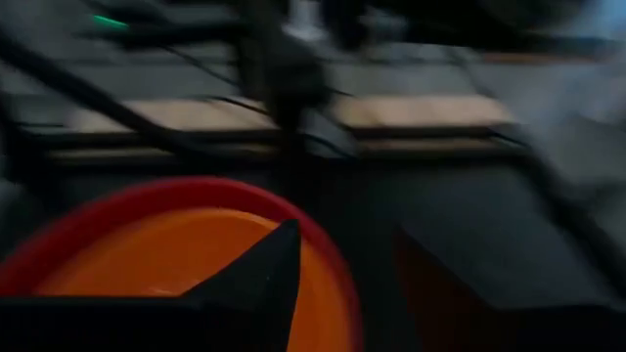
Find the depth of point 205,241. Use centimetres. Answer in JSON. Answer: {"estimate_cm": 30.4}
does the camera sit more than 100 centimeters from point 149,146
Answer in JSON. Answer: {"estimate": false}
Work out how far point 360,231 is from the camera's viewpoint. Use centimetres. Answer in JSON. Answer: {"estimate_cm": 40.6}
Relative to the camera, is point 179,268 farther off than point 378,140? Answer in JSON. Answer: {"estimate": false}
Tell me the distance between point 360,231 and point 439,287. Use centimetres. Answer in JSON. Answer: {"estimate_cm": 33.5}
